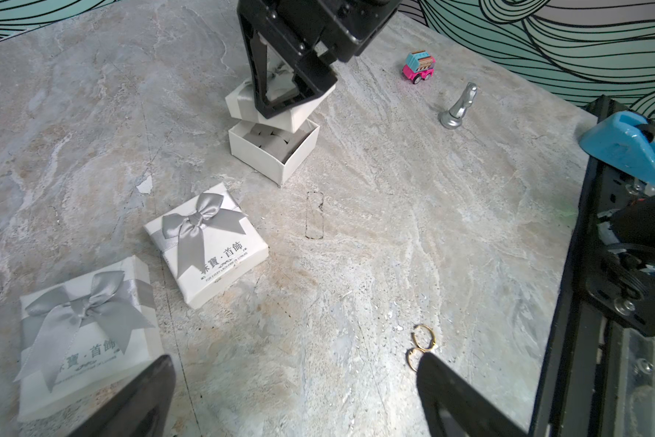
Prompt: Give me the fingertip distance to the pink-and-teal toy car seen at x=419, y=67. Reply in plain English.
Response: 16.7 in, roughly.

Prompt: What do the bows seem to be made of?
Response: Grey satin ribbon

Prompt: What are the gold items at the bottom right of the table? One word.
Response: Rings

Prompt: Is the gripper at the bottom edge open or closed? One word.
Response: Open

